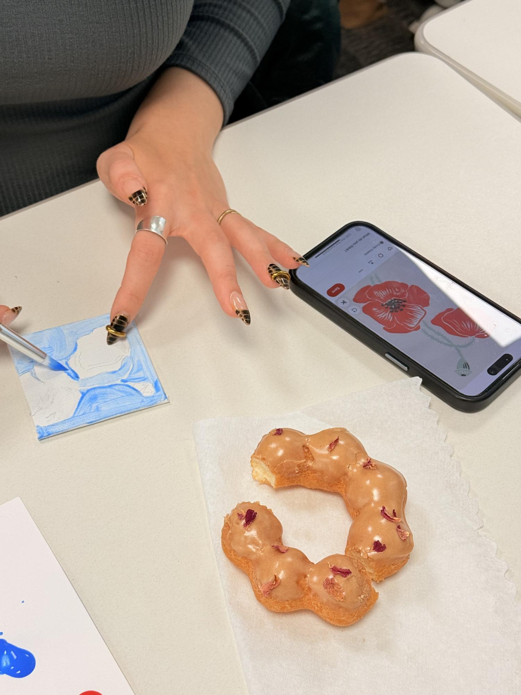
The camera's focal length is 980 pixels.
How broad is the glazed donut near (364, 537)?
0.092 meters.
